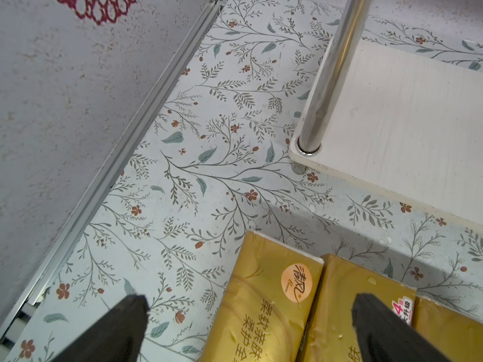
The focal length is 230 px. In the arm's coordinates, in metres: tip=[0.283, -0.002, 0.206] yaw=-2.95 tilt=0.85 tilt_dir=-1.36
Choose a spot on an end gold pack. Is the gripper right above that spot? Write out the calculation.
End gold pack: at (478, 347)
Spot straight below the gripper: (259, 288)
Offset right in the image ≈ 0.183 m
Offset up in the image ≈ -0.042 m
Image right, in the arm's axes = (cos(yaw), sin(yaw)) = (cos(-2.95), sin(-2.95)) = (-0.982, -0.190)
Image up, in the arm's axes = (-sin(yaw), cos(yaw)) = (0.190, -0.982)
Move = offset right · image right + offset up · image up = 0.183 · (-0.982, -0.190) + (-0.042) · (0.190, -0.982) = (-0.188, 0.006) m
Target = tip + move = (0.283, -0.002) + (-0.188, 0.006) = (0.095, 0.004) m
Length of the move = √((-0.188)² + 0.006²) = 0.188 m
Lined up (within 0.02 m)? 0.188 ≥ 0.02, so no
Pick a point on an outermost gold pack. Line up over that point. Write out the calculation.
Outermost gold pack: at (256, 331)
Spot straight below the gripper: (259, 288)
Offset right in the image ≈ -0.003 m
Offset up in the image ≈ -0.031 m
Image right, in the arm's axes = (cos(yaw), sin(yaw)) = (cos(-2.95), sin(-2.95)) = (-0.982, -0.190)
Image up, in the arm's axes = (-sin(yaw), cos(yaw)) = (0.190, -0.982)
Move = offset right · image right + offset up · image up = -0.003 · (-0.982, -0.190) + (-0.031) · (0.190, -0.982) = (-0.003, 0.031) m
Target = tip + move = (0.283, -0.002) + (-0.003, 0.031) = (0.280, 0.029) m
Length of the move = √((-0.003)² + 0.031²) = 0.031 m
Lined up before moving (within 0.02 m)? 0.031 ≥ 0.02, so no
